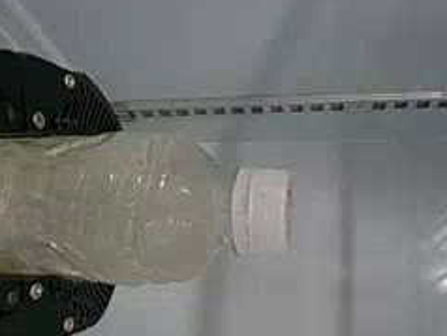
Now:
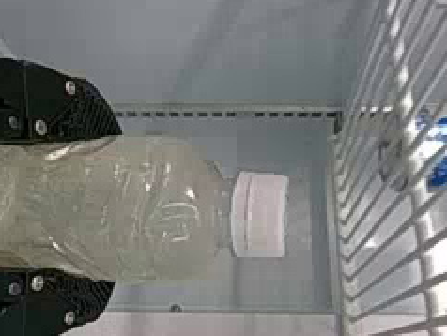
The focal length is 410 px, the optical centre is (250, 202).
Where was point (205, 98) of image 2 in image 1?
[301, 86]
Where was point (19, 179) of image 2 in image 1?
moved
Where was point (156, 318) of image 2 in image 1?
out of view
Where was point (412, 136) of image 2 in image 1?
out of view
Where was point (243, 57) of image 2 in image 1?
[367, 10]
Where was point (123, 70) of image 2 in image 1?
[188, 45]
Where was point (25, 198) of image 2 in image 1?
moved
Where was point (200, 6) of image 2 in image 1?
out of view
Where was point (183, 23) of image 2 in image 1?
out of view
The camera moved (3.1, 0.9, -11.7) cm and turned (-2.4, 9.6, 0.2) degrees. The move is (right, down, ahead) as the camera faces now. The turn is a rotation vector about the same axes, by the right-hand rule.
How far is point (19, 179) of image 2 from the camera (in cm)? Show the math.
Same point in image 1: it moved, so can't triangulate
Depth by eye ≈ 13.5 cm
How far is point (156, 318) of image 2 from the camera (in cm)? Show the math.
Same point in image 1: out of view, so can't triangulate
Depth by eye ≈ 35.5 cm
